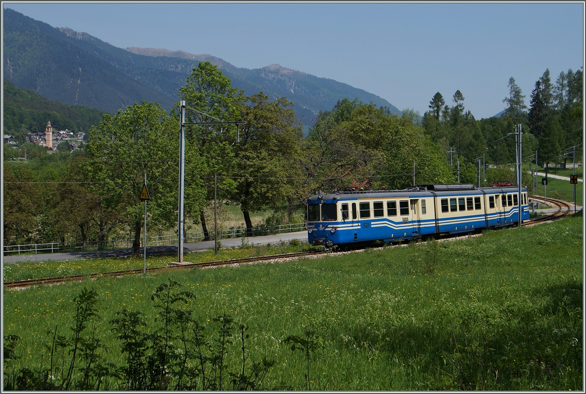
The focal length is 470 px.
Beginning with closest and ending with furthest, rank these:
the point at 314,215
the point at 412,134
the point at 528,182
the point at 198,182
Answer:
the point at 314,215
the point at 198,182
the point at 412,134
the point at 528,182

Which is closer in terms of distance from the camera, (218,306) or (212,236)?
(218,306)

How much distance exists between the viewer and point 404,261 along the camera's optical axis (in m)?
19.6

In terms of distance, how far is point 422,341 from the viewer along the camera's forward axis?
7.64m

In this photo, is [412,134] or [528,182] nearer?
[412,134]

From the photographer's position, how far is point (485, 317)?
903 cm

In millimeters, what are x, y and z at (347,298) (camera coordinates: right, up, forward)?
(1306, -2409, 11195)

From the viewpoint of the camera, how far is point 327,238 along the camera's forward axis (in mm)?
24672

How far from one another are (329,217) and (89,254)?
17835mm

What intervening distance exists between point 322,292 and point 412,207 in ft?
53.5

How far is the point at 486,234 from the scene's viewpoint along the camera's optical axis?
29.7 m

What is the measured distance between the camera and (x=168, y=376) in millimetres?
5461

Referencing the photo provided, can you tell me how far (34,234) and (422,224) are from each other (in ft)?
115

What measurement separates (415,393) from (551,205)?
67221 millimetres

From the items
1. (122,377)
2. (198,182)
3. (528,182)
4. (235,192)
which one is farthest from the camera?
(528,182)

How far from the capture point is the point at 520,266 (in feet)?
58.2

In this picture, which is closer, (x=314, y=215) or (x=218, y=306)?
(x=218, y=306)

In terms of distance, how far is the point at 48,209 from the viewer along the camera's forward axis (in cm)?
4203

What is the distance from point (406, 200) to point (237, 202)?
20.1 meters

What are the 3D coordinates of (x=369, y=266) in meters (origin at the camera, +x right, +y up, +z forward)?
(3.12, -2.83, 19.12)

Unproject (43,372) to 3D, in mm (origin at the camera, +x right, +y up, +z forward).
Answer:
(-3063, -2147, 5773)

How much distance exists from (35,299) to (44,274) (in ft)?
24.6

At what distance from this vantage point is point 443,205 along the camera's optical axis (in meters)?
29.4
